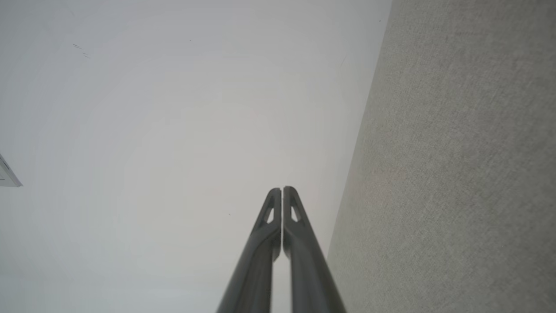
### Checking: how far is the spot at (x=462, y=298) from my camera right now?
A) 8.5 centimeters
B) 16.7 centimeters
B

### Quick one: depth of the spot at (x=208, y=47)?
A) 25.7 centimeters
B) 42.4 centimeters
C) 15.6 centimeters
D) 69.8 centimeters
B

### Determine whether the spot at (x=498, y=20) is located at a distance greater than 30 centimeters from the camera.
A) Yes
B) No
B

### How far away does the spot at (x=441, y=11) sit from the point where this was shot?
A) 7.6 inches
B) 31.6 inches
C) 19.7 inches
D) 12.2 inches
A

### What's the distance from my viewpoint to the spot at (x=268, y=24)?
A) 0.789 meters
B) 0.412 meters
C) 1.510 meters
B

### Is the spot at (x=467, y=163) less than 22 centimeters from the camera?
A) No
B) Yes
B

